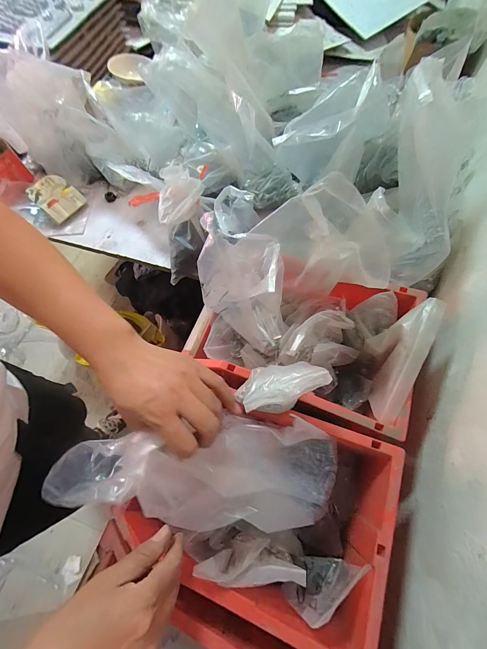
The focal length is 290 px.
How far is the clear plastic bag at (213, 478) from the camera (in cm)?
31.5
